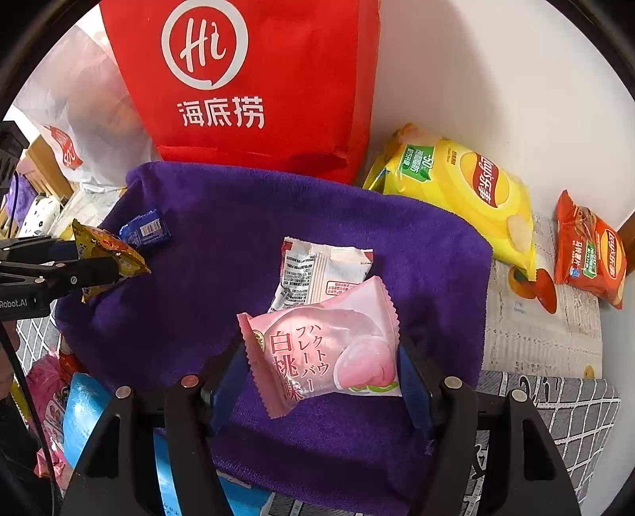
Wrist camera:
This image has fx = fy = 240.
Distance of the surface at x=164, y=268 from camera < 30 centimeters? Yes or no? yes
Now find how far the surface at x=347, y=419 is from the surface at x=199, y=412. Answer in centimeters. roughly 10.0 centimeters
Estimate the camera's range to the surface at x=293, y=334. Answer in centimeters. roughly 10.1 centimeters
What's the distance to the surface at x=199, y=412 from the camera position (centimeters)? roughly 6.0 centimeters
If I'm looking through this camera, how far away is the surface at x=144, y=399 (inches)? roughly 2.4 inches
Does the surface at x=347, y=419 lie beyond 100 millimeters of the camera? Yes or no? yes
